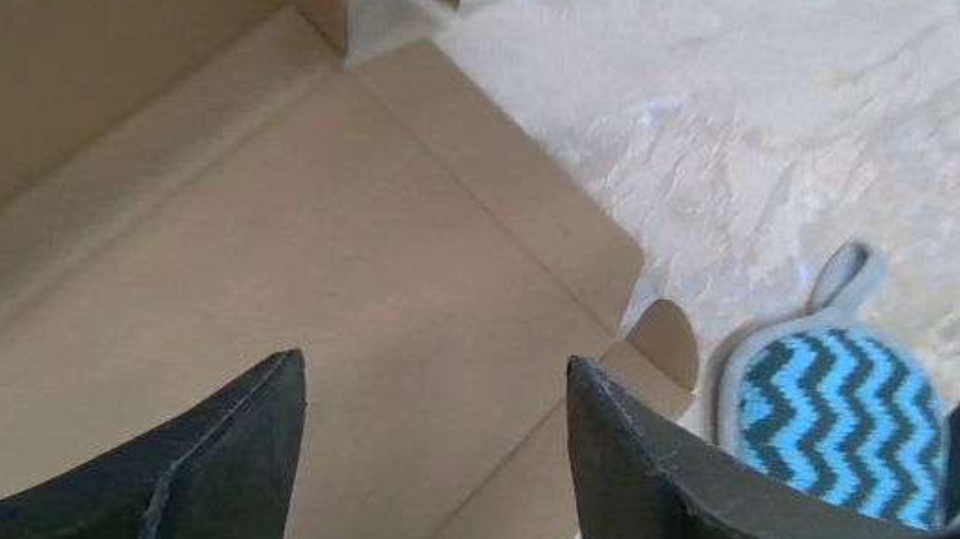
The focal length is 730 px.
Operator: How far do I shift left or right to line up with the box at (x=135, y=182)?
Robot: Something like 9.8 centimetres to the left.
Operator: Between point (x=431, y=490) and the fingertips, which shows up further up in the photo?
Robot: The fingertips are further up in the photo.
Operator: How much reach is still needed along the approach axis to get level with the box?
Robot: Approx. 8.9 centimetres.
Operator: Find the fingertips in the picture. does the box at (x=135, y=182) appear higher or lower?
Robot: The box at (x=135, y=182) is higher in the picture.
